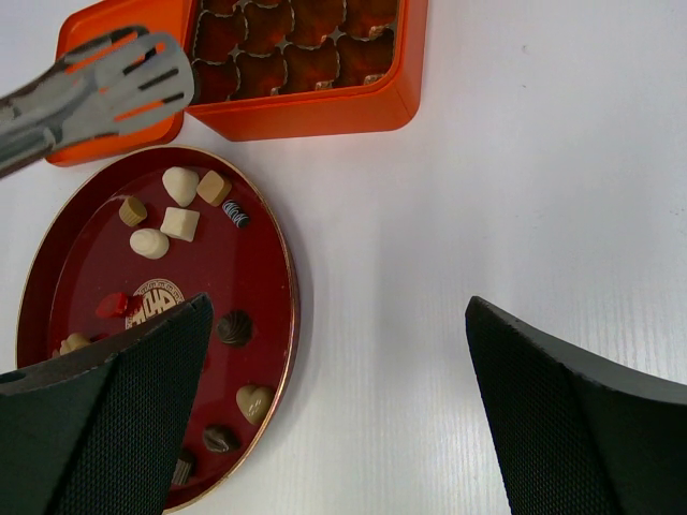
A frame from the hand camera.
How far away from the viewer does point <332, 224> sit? 0.323 m
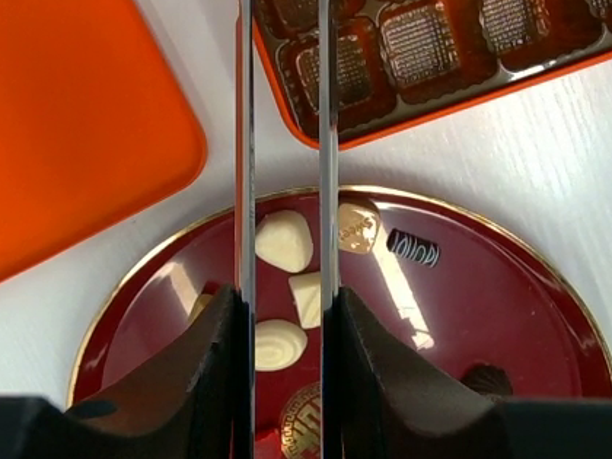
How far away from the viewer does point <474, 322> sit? 0.314 m
